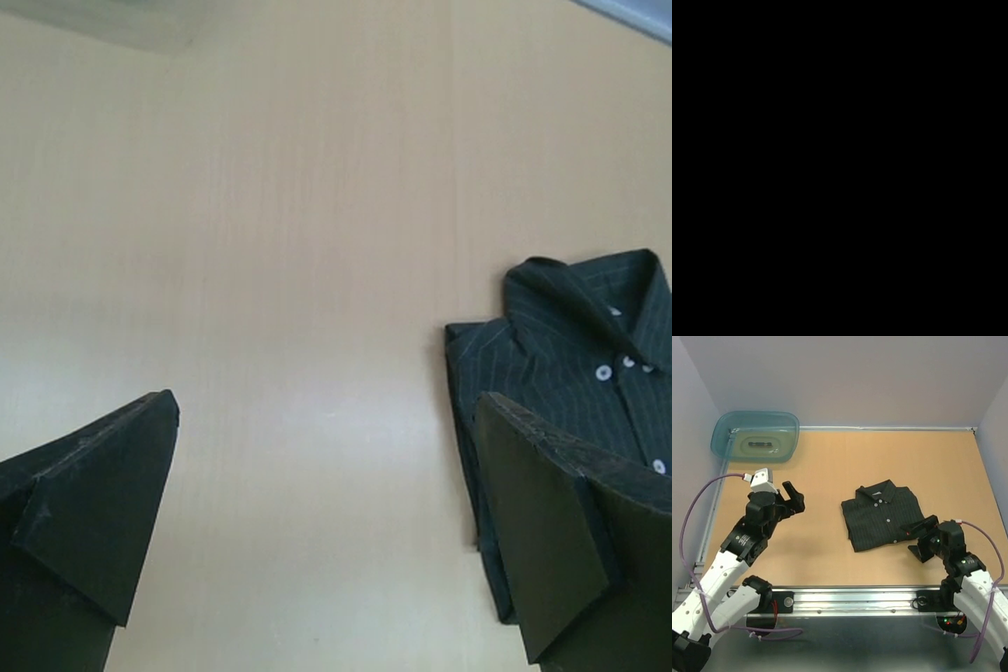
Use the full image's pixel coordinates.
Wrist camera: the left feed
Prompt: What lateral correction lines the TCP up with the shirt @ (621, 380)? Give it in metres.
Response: right by 0.219 metres

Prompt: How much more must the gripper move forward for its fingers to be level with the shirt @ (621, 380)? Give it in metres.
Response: roughly 0.159 metres

